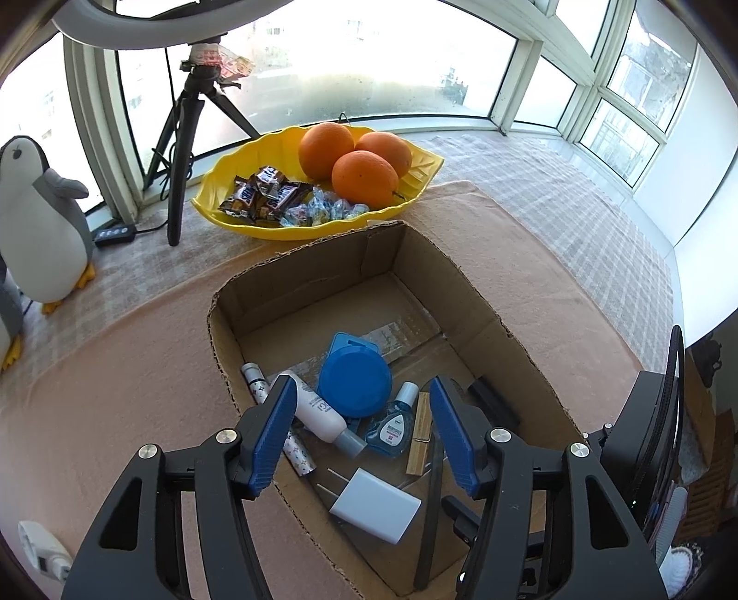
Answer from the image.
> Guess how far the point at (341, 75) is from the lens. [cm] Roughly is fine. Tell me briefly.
The distance between the lens and the point at (341, 75) is 35 cm.
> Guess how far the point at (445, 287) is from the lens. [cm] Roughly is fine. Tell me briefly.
The distance between the lens and the point at (445, 287) is 21 cm.
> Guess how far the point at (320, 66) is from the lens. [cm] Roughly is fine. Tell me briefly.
The distance between the lens and the point at (320, 66) is 31 cm.
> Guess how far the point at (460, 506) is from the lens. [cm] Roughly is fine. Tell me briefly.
The distance between the lens and the point at (460, 506) is 14 cm.
